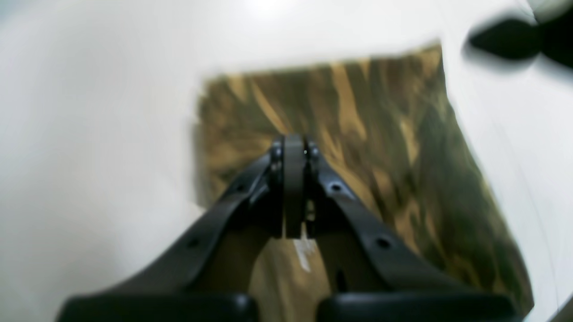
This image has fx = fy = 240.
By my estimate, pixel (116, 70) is 19.0 cm from the camera.
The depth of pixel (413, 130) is 25.9 cm.
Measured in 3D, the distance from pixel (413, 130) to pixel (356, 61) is 9.6 cm.
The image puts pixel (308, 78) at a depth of 24.2 cm.
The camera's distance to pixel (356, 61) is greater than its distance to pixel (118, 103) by 7.8 cm.
